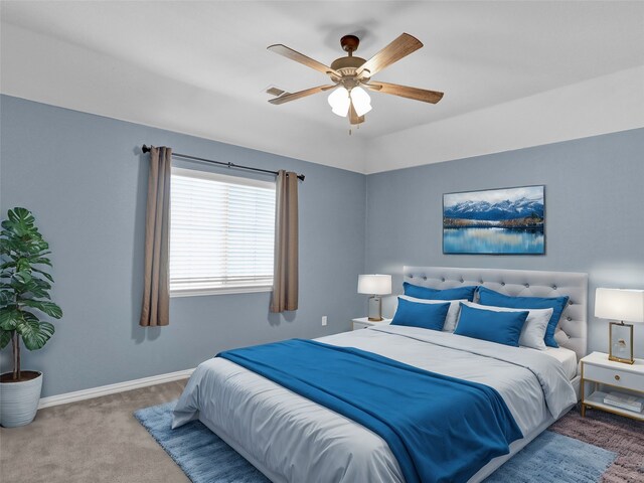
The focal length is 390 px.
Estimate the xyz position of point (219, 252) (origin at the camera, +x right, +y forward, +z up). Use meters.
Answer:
(-1.10, 4.24, -0.11)

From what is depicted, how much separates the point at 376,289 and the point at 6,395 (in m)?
3.48

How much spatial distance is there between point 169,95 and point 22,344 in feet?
8.02

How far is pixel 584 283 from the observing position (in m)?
3.54

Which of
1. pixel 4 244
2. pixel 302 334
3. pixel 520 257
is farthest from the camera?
pixel 302 334

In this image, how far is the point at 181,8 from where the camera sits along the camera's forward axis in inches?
102

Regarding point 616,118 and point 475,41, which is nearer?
point 475,41

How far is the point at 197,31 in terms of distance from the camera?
2.85 m

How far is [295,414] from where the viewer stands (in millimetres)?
2021

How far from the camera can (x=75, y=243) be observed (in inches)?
130

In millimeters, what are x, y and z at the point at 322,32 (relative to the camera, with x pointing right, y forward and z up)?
(4, 2801, 1489)

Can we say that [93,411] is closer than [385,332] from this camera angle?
Yes

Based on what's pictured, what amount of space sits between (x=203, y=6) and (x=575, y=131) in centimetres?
336

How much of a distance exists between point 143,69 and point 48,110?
0.84 meters

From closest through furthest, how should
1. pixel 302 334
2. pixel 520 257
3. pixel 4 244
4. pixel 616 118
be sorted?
pixel 4 244, pixel 616 118, pixel 520 257, pixel 302 334

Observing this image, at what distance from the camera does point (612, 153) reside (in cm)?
347

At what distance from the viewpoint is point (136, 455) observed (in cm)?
246

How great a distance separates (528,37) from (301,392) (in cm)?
288

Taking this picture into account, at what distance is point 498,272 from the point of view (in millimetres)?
4066

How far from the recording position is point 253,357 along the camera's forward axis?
281 cm

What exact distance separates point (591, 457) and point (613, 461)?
120 millimetres

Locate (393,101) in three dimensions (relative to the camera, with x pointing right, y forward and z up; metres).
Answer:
(0.75, 4.08, 1.46)
